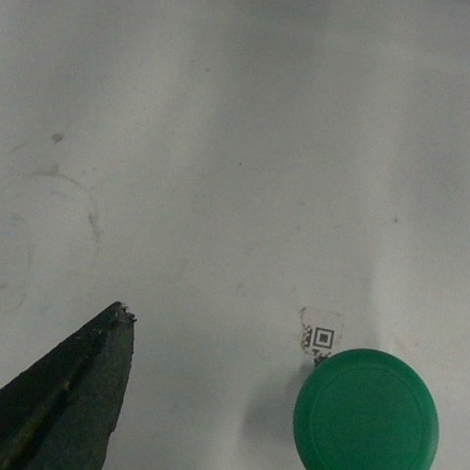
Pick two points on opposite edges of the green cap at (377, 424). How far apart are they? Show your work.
Actual size ≈ 3.8 cm
Edge pixels: (292, 424), (438, 424)
Size in pixels = 438 - 292 = 146 px
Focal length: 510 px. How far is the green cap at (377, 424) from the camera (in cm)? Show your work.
Depth = focal length * actual size / size in pixels = 510 * 3.8 / 146 = 13.3 cm
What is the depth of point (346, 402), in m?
0.13
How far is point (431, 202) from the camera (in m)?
0.23
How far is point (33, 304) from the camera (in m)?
0.21
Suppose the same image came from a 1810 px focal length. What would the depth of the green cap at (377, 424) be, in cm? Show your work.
Depth = focal length * actual size / size in pixels = 1810 * 3.8 / 146 = 47.1 cm
